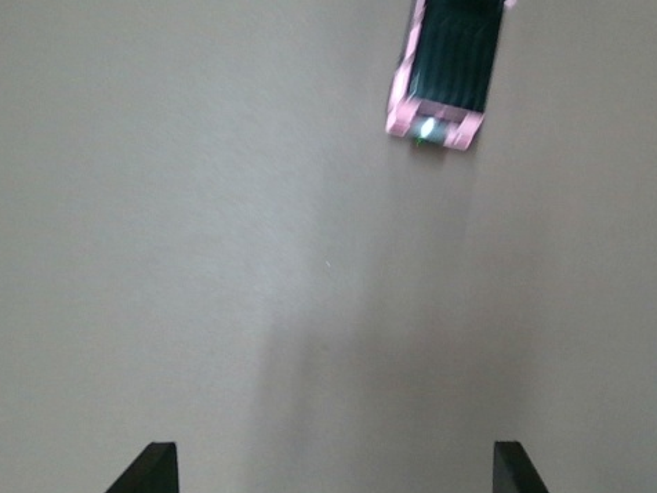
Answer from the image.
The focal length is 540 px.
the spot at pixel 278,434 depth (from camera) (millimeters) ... 312
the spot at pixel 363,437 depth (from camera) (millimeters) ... 311
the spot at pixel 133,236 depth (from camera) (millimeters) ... 319
